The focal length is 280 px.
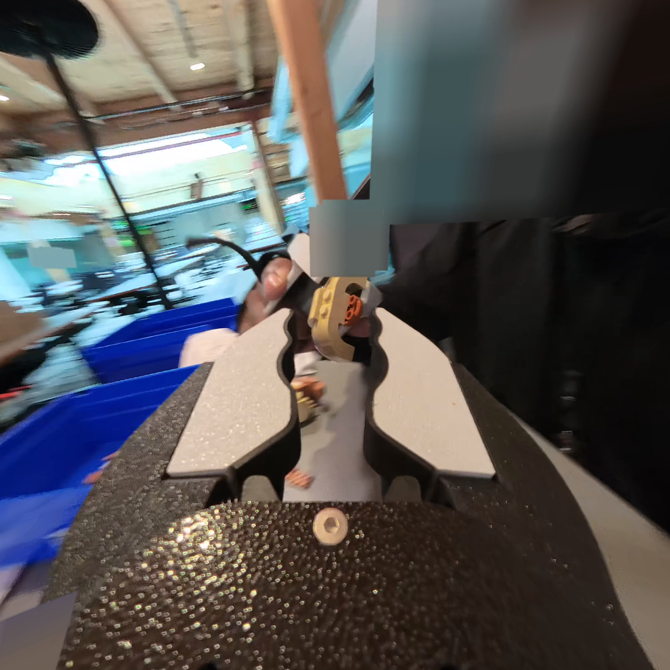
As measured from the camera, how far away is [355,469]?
324 mm

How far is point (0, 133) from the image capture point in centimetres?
404.9

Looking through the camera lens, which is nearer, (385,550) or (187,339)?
(385,550)

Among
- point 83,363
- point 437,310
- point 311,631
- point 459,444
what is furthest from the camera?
point 83,363

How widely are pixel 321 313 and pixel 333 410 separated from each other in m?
0.317

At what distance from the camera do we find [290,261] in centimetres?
19.8

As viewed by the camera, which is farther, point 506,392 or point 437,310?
point 437,310

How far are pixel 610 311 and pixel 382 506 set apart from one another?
28.6cm

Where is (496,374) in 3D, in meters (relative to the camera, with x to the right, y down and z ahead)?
(0.210, 0.051, 0.366)

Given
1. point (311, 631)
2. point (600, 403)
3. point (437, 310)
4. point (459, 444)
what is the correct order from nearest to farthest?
1. point (311, 631)
2. point (459, 444)
3. point (600, 403)
4. point (437, 310)

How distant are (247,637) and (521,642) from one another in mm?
37

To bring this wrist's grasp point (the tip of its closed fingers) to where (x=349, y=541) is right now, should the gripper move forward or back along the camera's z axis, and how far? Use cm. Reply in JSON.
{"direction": "back", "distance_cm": 9.5}

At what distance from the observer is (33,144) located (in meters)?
4.281

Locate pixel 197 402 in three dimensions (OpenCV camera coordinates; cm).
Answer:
(-3.8, 1.9, 7.7)

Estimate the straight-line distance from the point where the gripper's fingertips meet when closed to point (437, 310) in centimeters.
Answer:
34.5

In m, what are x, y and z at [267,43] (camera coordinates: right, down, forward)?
(-0.986, -4.281, 4.128)

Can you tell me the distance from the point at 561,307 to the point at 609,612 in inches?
11.55

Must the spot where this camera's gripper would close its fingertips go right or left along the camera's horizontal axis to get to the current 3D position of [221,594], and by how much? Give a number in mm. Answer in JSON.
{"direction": "left", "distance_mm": 16}

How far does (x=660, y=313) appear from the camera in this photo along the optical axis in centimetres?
20.1

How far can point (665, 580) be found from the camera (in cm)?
19.1

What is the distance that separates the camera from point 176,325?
0.794m

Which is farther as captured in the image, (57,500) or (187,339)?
(187,339)

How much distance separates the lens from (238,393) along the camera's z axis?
0.264ft

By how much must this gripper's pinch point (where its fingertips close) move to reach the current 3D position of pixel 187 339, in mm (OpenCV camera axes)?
(-312, 19, 455)

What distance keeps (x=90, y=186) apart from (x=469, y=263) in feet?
22.200

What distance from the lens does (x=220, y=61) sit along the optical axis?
14.045 ft

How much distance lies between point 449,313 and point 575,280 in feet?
0.616
